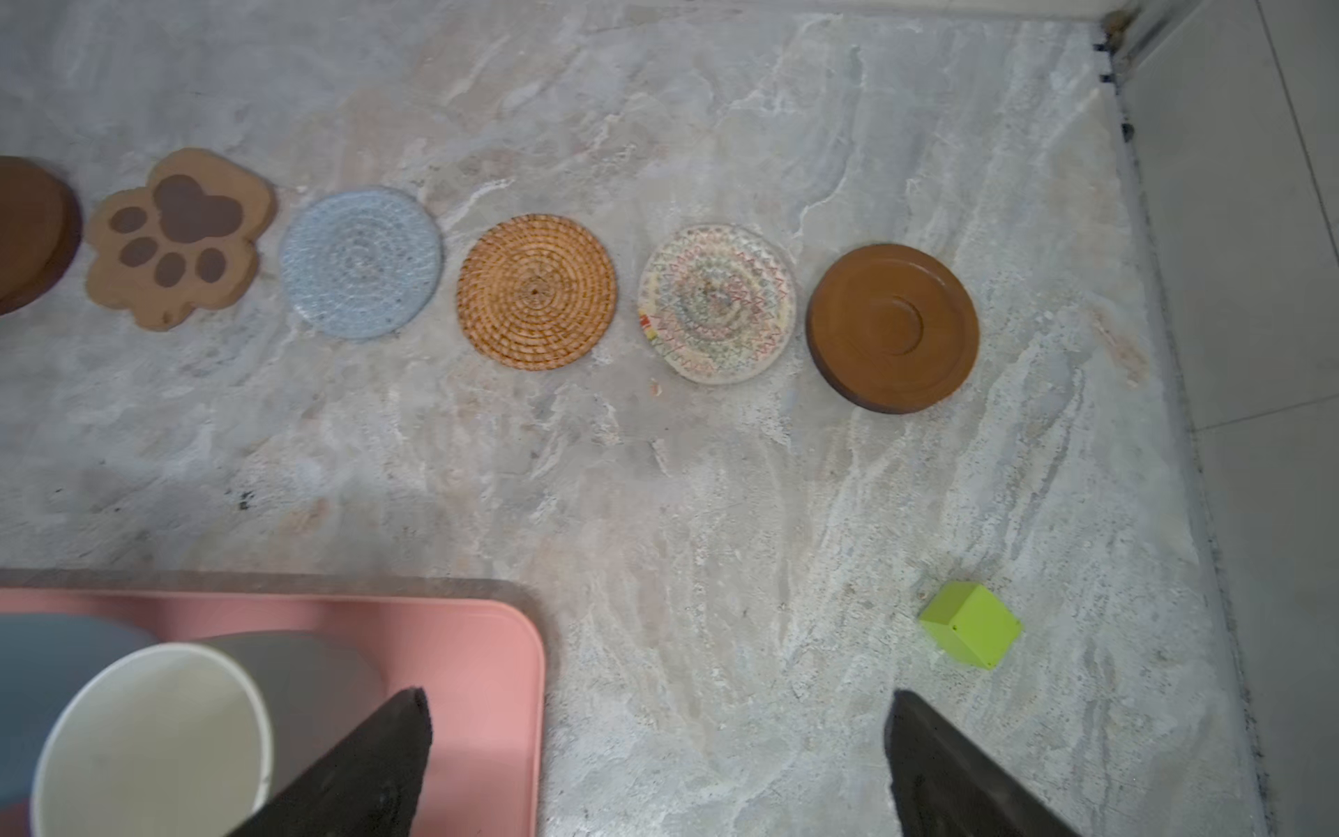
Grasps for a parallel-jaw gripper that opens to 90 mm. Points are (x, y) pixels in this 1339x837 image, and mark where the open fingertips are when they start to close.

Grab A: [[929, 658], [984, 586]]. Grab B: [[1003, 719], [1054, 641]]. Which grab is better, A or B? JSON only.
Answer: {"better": "A", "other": "misses"}

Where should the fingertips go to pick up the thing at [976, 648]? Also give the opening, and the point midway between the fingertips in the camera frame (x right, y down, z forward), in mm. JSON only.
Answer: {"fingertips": [[920, 684], [1013, 584]], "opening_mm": 79, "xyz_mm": [184, 102, 270]}

